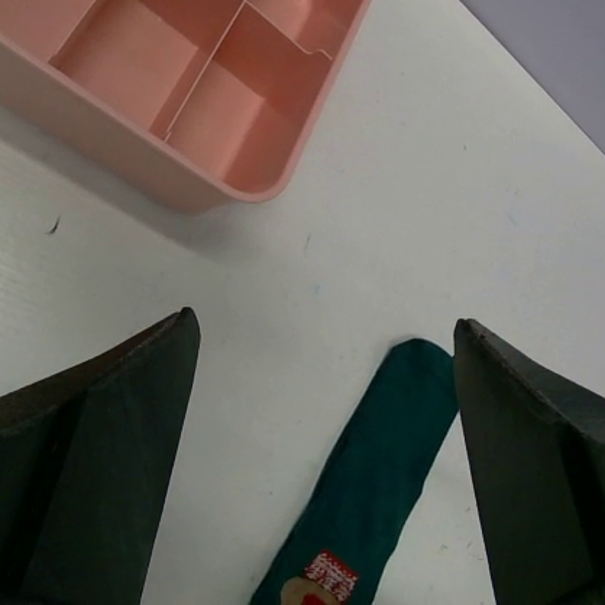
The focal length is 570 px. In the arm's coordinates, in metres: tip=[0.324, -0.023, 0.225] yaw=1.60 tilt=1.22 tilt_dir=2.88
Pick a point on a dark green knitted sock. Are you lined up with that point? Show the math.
Dark green knitted sock: at (335, 555)
Where the gripper would land if lowered vertically: (98, 361)
Gap right in the image ≈ 0.160 m
Gap up in the image ≈ -0.119 m
Image right, in the arm's axes = (cos(yaw), sin(yaw)) = (cos(1.60), sin(1.60)) = (-0.029, 1.000)
Image up, in the arm's axes = (-sin(yaw), cos(yaw)) = (-1.000, -0.029)
Move = gap right × image right + gap up × image up = 0.160 × (-0.029, 1.000) + (-0.119) × (-1.000, -0.029) = (0.114, 0.163) m
New position = tip + move = (0.324, -0.023) + (0.114, 0.163) = (0.438, 0.140) m
Distance to move = √(0.114² + 0.163²) = 0.199 m
Lined up (within 0.02 m)? 0.199 ≥ 0.02, so no
